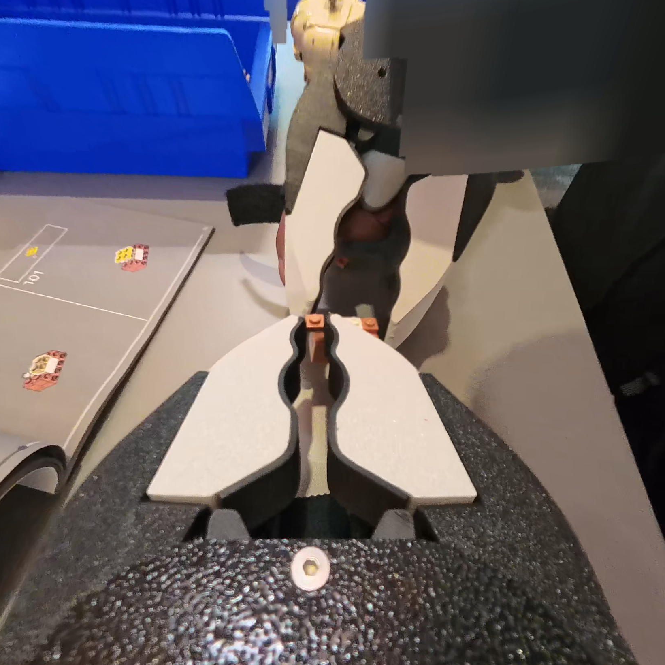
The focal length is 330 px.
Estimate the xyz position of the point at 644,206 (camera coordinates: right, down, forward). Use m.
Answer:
(0.187, -0.074, 0.211)

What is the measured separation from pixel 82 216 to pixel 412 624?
31.9 centimetres

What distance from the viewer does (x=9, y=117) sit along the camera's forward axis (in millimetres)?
232

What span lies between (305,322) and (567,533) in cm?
9.9

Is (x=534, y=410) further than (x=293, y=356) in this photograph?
Yes

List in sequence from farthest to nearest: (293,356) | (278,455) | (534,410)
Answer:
1. (534,410)
2. (293,356)
3. (278,455)

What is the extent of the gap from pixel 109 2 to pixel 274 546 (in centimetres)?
50.5

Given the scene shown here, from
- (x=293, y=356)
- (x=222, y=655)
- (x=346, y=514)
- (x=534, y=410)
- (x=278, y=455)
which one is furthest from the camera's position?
(x=534, y=410)

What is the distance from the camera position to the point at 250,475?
6.4 centimetres

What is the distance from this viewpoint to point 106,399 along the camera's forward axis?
16.9cm

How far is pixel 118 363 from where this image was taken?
0.182m

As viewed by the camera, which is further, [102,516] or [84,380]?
[84,380]

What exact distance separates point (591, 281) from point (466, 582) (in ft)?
0.861

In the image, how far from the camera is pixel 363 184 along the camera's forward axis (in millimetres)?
154

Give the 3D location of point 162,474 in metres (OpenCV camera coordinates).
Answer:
(-0.035, 0.029, 0.063)

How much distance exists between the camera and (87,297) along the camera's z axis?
0.207m

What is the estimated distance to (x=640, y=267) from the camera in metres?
0.207

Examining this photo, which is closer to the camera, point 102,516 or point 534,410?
point 102,516

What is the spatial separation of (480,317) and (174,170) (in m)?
0.274

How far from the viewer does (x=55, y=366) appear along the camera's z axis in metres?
0.178

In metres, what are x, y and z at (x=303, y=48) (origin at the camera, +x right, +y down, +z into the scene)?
(-0.029, -0.263, 0.316)

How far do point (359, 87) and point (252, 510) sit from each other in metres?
0.170

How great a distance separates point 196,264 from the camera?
23.4 centimetres
